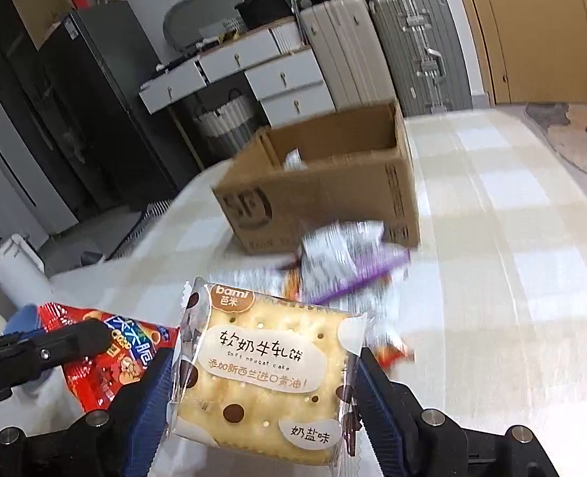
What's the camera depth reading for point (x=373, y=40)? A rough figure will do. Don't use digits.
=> One hundred thirty-one centimetres
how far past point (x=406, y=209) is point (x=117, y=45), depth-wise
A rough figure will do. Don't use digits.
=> One hundred forty centimetres
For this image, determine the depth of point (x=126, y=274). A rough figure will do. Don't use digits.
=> Fifty centimetres
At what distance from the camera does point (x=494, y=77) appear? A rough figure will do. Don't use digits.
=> One hundred seventy-four centimetres
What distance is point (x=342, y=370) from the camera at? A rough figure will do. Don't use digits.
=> Ten centimetres
